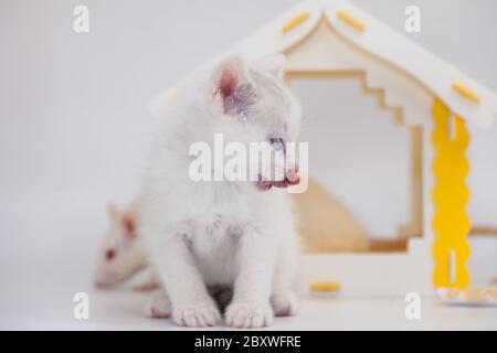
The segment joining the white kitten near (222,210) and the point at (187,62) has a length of 7.0 inches.
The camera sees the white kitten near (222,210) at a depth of 28.7 inches.
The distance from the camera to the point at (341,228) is 36.5 inches.
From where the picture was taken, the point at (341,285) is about 33.6 inches away.
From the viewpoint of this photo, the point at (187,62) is 34.2 inches away.
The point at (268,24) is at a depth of 32.5 inches.
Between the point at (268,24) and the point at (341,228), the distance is 7.5 inches.
